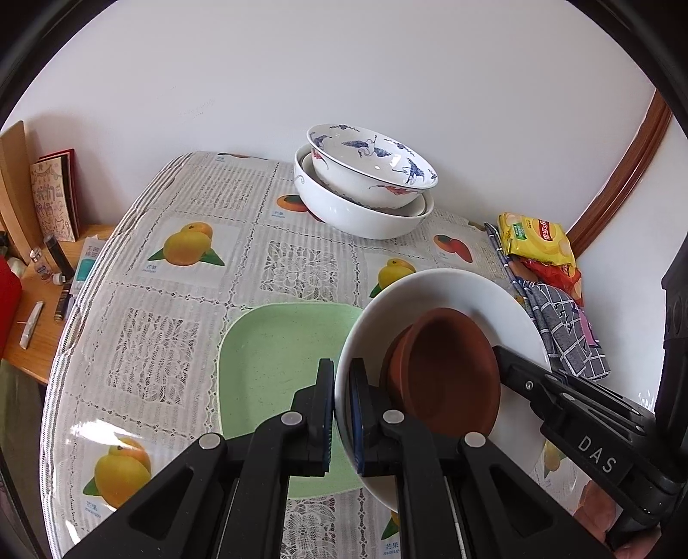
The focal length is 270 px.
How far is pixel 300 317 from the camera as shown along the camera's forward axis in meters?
0.216

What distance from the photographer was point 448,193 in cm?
47.3

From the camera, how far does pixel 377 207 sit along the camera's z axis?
0.294m

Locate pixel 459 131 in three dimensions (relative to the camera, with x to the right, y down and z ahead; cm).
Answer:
(21.3, -29.9, 36.8)

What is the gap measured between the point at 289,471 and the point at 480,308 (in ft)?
0.419

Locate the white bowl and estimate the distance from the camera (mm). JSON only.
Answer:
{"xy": [452, 293], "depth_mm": 134}

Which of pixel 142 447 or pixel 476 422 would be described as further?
pixel 142 447

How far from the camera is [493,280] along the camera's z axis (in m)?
0.399

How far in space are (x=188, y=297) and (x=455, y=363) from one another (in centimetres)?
22.5

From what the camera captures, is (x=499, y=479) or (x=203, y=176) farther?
(x=203, y=176)

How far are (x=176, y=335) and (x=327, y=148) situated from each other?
0.310 metres

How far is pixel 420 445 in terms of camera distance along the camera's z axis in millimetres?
64

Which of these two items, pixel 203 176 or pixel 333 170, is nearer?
pixel 333 170

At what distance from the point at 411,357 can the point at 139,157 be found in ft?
1.806

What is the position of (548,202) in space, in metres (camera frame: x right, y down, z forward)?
(0.523, -0.243, 0.475)

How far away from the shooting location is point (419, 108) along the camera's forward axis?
0.339 m

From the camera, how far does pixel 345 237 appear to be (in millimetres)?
335

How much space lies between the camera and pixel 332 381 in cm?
10.0
